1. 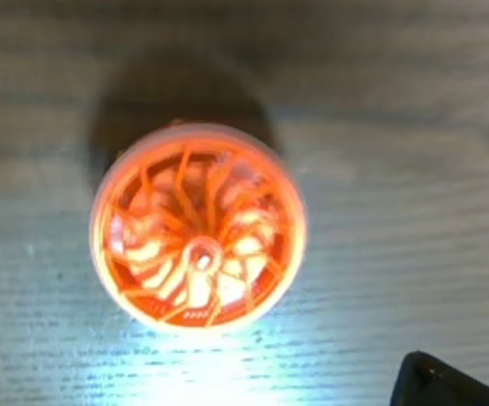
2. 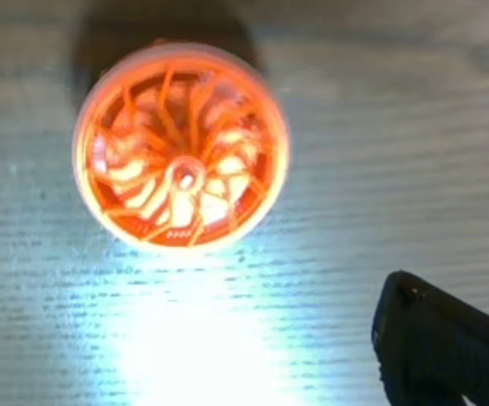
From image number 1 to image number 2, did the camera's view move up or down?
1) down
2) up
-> 1) down
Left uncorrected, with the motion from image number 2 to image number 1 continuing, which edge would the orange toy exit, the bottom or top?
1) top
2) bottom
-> 2) bottom
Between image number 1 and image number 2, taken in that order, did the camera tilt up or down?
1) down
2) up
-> 1) down
